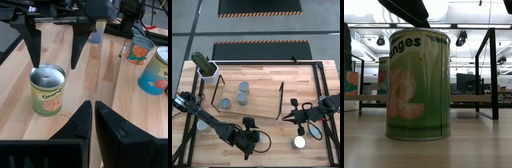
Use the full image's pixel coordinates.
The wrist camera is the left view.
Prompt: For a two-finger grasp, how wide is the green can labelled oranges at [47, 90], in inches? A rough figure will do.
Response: 2 in

